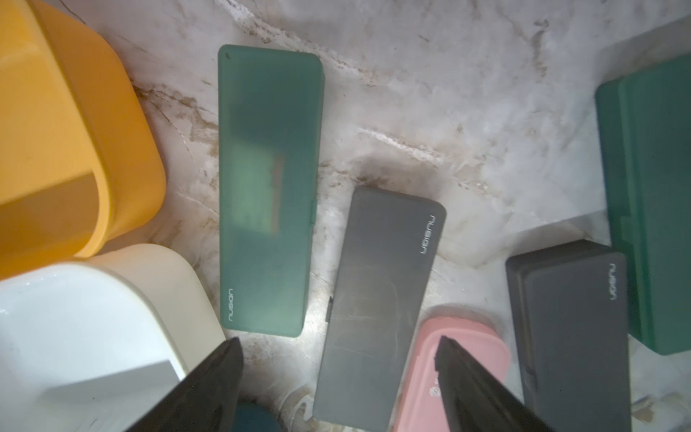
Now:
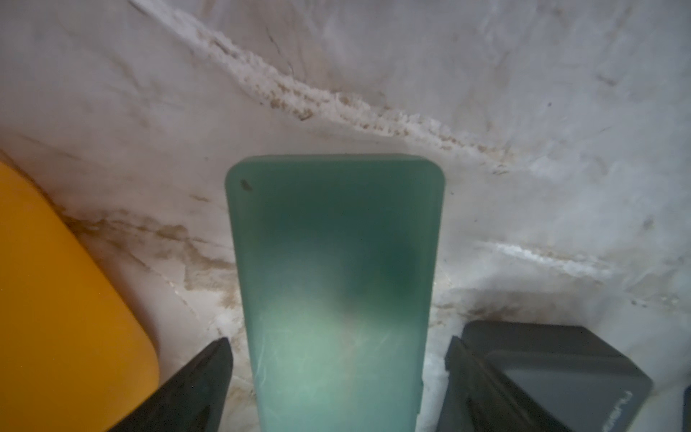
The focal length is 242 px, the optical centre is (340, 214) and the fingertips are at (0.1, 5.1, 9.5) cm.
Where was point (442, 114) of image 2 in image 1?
[338, 48]
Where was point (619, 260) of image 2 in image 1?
[446, 152]
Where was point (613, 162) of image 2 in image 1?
[434, 87]
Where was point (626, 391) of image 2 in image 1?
[432, 215]
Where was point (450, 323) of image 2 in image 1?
[345, 185]
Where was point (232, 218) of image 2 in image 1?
[219, 87]
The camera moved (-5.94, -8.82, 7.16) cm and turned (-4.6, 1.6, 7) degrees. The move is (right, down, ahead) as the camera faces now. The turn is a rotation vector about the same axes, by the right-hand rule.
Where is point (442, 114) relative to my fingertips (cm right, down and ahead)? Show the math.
Match in image 1: (338, 48)
Lens distortion: small
Corrected for the turn = (338, 48) rotated by (4.6, -1.6, -7) degrees = (308, 19)
Disparity in x = 308 - 442 = -134 px
Pixels from centre = 308 - 340 = -32 px
Depth = (focal length × move right - pixels from centre × move ahead) / disparity = (242 × (-5.94) - (-32) × 7.16) / (-134) = (-1437.48 - (-229.12)) / (-134) = -1208.36 / (-134) = 9.0 cm
Right of the camera ≈ 3.8 cm
Down from the camera ≈ -3.5 cm
Offset = (right, down, depth) - fingertips = (3.8, -3.5, 9.0) - (0.1, 5.1, 9.5) = (3.7, -8.6, -0.5) cm
Would closing now pinch that exact spot? no
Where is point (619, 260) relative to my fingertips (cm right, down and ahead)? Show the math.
Match in image 1: (446, 152)
Lens distortion: small
Corrected for the turn = (446, 152) rotated by (4.6, -1.6, -7) degrees = (431, 119)
Disparity in x = 431 - 619 = -188 px
Pixels from centre = 431 - 340 = 91 px
Depth = (focal length × move right - pixels from centre × move ahead) / disparity = (242 × (-5.94) - 91 × 7.16) / (-188) = (-1437.48 - 651.56) / (-188) = -2089.04 / (-188) = 11.1 cm
Right of the camera ≈ 12.9 cm
Down from the camera ≈ 2.0 cm
Offset = (right, down, depth) - fingertips = (12.9, 2.0, 11.1) - (0.1, 5.1, 9.5) = (12.8, -3.1, 1.6) cm
Would closing now pinch that exact spot? no
